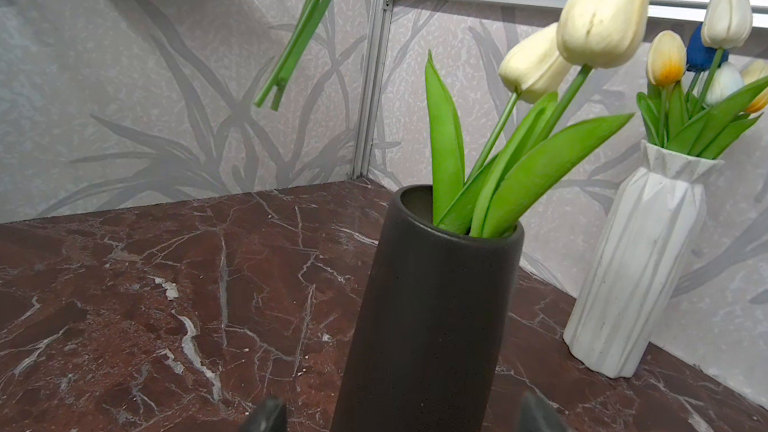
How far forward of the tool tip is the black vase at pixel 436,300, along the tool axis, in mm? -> 79
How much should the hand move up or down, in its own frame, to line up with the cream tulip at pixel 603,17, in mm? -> up: 76
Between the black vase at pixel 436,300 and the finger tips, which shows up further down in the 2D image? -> the finger tips
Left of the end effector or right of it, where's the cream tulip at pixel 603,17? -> right
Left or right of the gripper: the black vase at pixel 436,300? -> right
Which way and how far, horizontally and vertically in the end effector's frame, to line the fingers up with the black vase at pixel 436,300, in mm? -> right: 20, down: 37
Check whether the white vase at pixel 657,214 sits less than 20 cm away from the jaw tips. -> nope
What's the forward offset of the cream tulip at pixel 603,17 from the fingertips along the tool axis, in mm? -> 119
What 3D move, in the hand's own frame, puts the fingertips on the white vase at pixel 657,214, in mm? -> right: 260, down: 101, forward: 265
